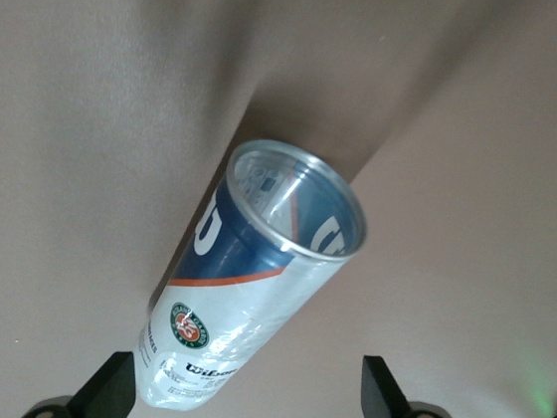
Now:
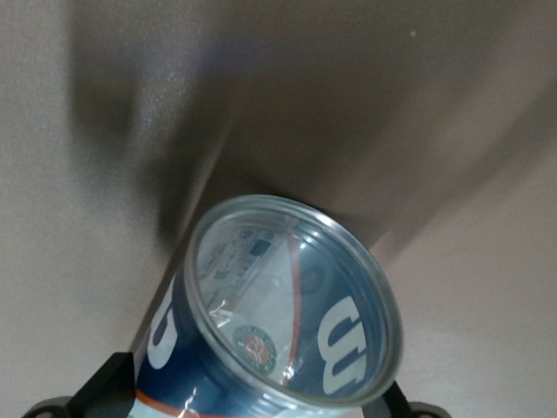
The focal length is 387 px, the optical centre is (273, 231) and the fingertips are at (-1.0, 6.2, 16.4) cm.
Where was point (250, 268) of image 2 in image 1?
[260, 201]
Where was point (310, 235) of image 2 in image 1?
[303, 172]
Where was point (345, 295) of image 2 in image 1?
[329, 215]
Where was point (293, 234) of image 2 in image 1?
[292, 173]
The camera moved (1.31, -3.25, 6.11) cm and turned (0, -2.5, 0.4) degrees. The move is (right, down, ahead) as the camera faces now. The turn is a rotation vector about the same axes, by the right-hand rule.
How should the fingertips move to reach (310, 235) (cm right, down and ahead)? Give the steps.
In image 1: (303, 172)
Lens distortion: small
Corrected for the turn = (303, 172) rotated by (0, 2.5, -0.4) degrees = (320, 171)
Shift in y = 171 − 235 = -64 px
Pixels from centre = 171 − 231 = -60 px
Depth = (focal length × move down − pixels from centre × move ahead) / shift = (387 × (-3.25) − (-60) × 6.11) / (-64) = (-1257.75 − (-366.6)) / (-64) = -891.15 / (-64) = 13.9 cm
Right of the camera = (x − centre x) × depth / focal length = (310 − 273) × 13.9 / 387 = 1.3 cm
Down from the camera = (y − centre y) × depth / focal length = (235 − 231) × 13.9 / 387 = 0.1 cm
From the fingertips = (right, down, depth) − fingertips = (1.3, 0.1, 13.9) − (-1.0, 6.2, 16.4) = (2.3, -6.1, -2.5) cm
Would closing now pinch that exact spot? no
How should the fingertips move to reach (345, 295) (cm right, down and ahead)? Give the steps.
In image 1: (329, 215)
Lens distortion: small
Corrected for the turn = (329, 215) rotated by (0, 2.5, -0.4) degrees = (346, 214)
Shift in y = 214 − 295 = -81 px
Pixels from centre = 214 − 231 = -17 px
Depth = (focal length × move down − pixels from centre × move ahead) / shift = (387 × (-3.25) − (-17) × 6.11) / (-81) = (-1257.75 − (-103.87)) / (-81) = -1153.88 / (-81) = 14.2 cm
Right of the camera = (x − centre x) × depth / focal length = (345 − 273) × 14.2 / 387 = 2.6 cm
Down from the camera = (y − centre y) × depth / focal length = (295 − 231) × 14.2 / 387 = 2.3 cm
From the fingertips = (right, down, depth) − fingertips = (2.6, 2.3, 14.2) − (-1.0, 6.2, 16.4) = (3.6, -3.9, -2.2) cm
Would closing now pinch that exact spot? no
